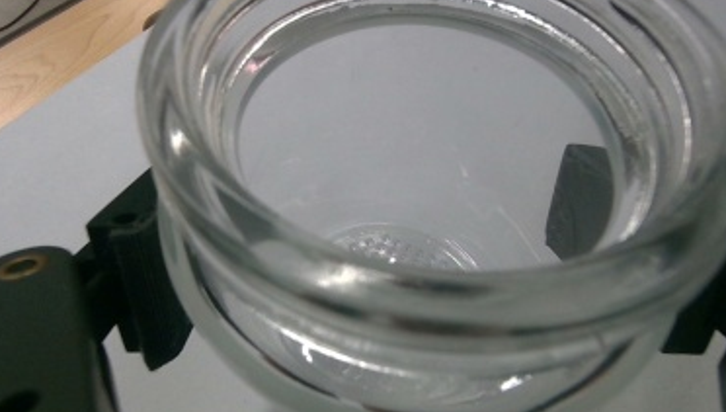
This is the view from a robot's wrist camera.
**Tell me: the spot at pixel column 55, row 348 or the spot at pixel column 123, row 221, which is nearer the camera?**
the spot at pixel column 55, row 348

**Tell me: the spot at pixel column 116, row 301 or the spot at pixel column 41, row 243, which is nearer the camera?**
the spot at pixel column 116, row 301

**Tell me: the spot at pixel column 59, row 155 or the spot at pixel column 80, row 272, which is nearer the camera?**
the spot at pixel column 80, row 272

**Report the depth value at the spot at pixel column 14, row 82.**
approximately 10.4 inches

